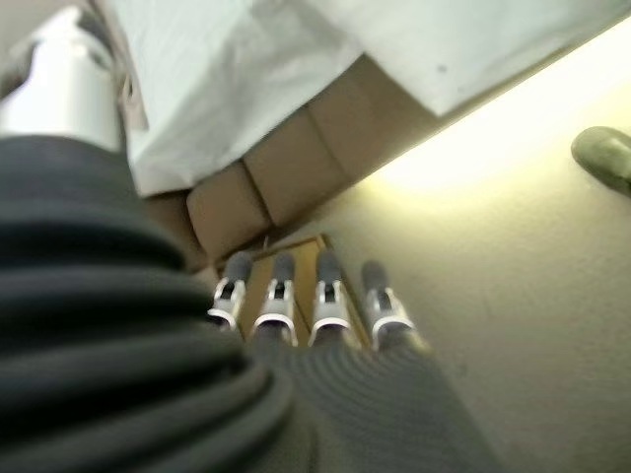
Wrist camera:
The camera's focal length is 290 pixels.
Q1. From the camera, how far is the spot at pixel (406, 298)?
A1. 58.1 centimeters

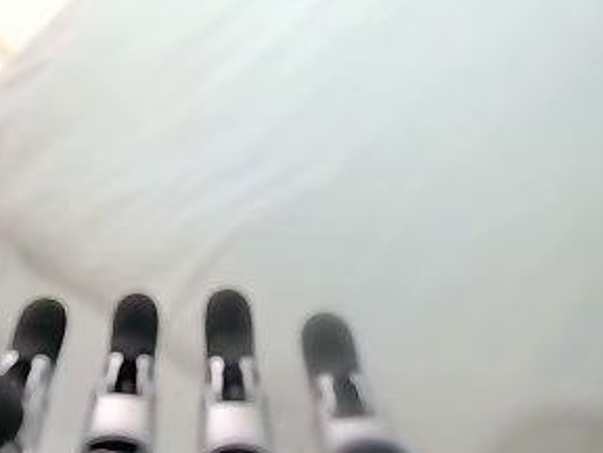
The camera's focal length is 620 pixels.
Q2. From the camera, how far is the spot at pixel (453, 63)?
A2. 39.8 centimeters

